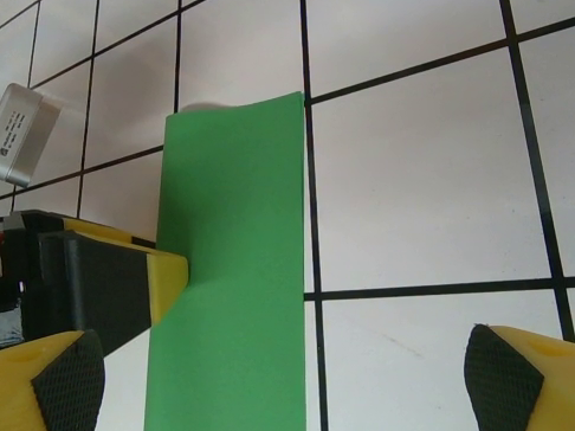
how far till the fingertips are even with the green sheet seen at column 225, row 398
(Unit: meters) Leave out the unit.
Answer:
0.096
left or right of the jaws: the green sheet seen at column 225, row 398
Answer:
left
